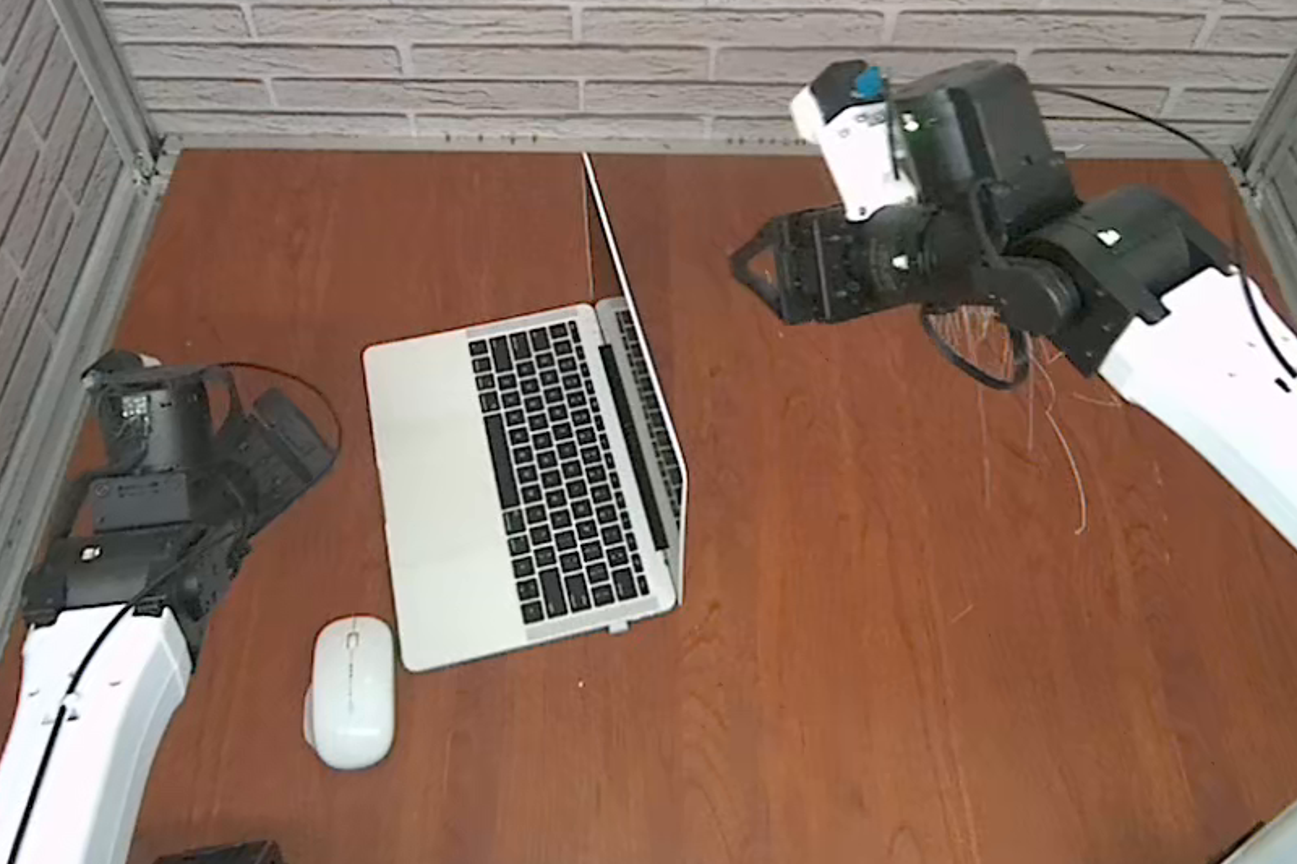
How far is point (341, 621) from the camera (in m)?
0.899
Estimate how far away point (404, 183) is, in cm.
121.1
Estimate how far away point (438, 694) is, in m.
0.878
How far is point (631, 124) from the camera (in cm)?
125.0
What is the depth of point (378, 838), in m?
0.816
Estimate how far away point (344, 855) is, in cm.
81.2
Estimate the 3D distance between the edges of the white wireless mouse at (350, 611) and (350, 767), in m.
0.109
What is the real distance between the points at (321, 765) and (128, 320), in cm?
48.2
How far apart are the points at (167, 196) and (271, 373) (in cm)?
57.1
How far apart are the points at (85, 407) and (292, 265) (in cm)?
22.1
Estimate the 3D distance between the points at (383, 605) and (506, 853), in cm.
20.5
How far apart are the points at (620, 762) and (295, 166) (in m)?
0.691
